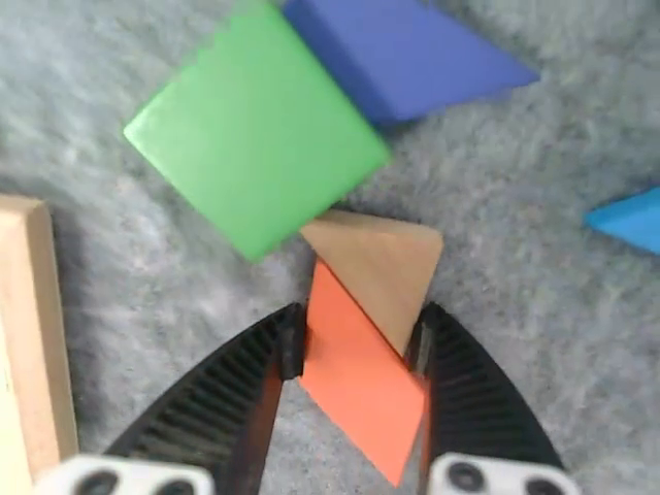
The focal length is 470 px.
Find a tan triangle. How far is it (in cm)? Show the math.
Location: (377, 262)
Endpoints: (349, 293), (430, 227)
Span in the image = sqrt((430 - 349)^2 + (293 - 227)^2) = 104 px
True span ≈ 2.3 cm
Distance = focal length * true span / span in the image = 470 * 2.3 / 104 = 10.4 cm
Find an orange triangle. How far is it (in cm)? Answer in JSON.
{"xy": [362, 381], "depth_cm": 11.3}
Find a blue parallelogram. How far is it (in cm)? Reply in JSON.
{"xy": [403, 53], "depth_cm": 8.3}
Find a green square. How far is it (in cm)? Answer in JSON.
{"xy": [258, 128], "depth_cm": 8.1}
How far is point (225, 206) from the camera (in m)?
0.087
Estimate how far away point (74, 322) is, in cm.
12.0
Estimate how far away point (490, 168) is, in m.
0.100
